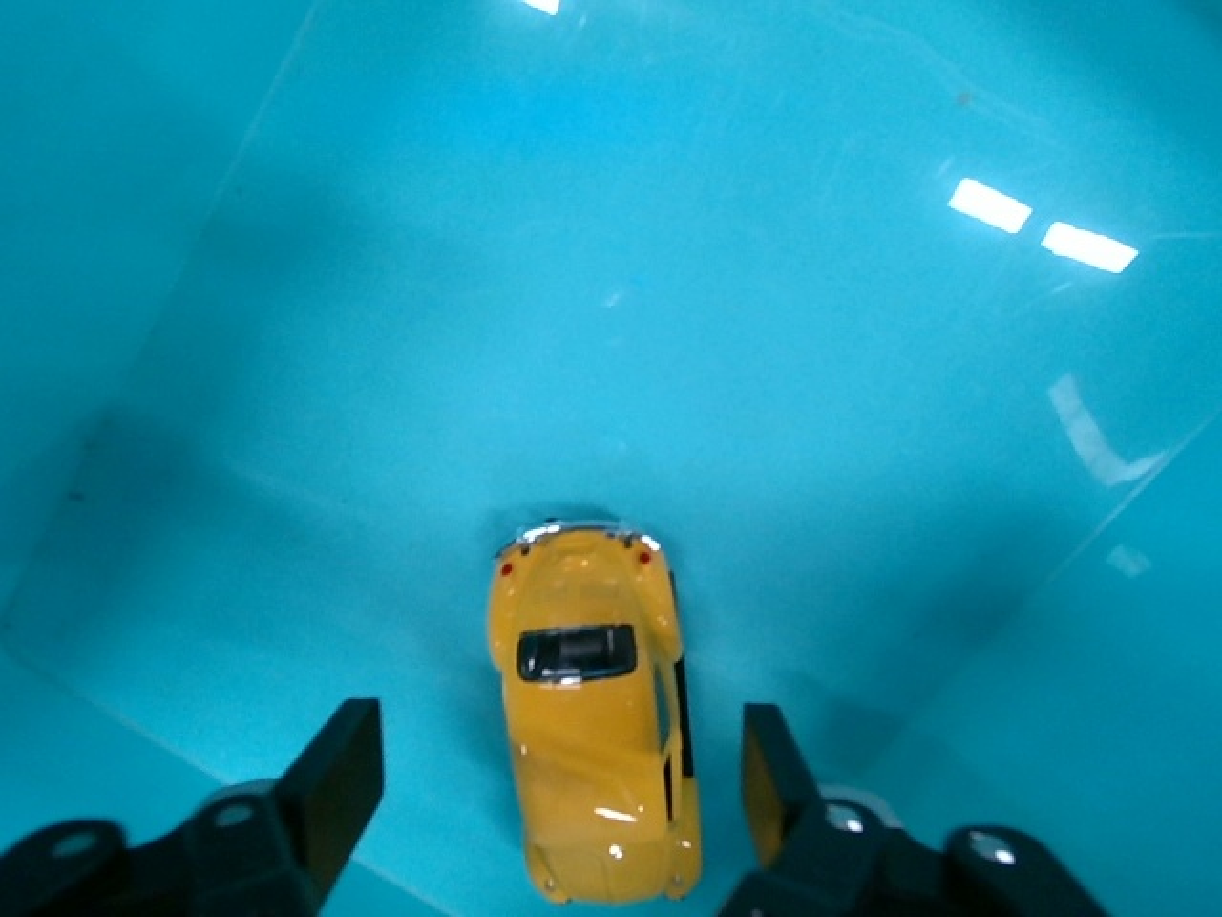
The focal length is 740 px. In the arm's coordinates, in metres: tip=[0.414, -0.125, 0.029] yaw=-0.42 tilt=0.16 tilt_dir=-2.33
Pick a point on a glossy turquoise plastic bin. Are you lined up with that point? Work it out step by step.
Glossy turquoise plastic bin: at (802, 287)
Going straight down, the gripper lands at: (568, 720)
Gap right in the image ≈ 0.054 m
Gap up in the image ≈ 0.094 m
Image right, in the arm's axes = (cos(yaw), sin(yaw)) = (cos(-0.42), sin(-0.42)) = (0.913, -0.408)
Image up, in the arm's axes = (-sin(yaw), cos(yaw)) = (0.408, 0.913)
Move = gap right × image right + gap up × image up = 0.054 × (0.913, -0.408) + 0.094 × (0.408, 0.913) = (0.088, 0.064) m
New position = tip + move = (0.414, -0.125) + (0.088, 0.064) = (0.502, -0.061) m
Length of the move = √(0.088² + 0.064²) = 0.109 m
Lined up (within 0.02 m)? 0.109 ≥ 0.02, so no
